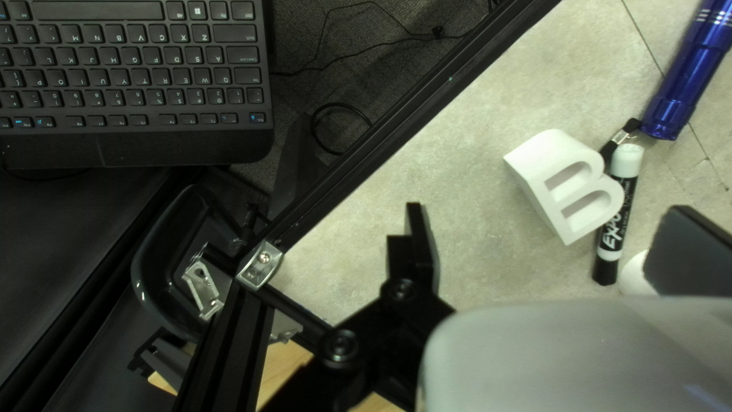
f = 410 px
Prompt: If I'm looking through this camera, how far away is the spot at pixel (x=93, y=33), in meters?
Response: It's 0.376 meters away.

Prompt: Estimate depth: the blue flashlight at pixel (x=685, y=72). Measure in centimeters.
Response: Close to 25.5 centimeters.

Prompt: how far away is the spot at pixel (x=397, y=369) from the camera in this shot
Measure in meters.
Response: I'd say 0.109 meters.

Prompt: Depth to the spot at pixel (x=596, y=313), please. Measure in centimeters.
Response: Around 7.9 centimeters.

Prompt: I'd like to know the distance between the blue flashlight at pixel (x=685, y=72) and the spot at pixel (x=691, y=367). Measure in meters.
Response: Around 0.261 meters.

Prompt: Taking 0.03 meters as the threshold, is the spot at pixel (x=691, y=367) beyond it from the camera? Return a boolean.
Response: true

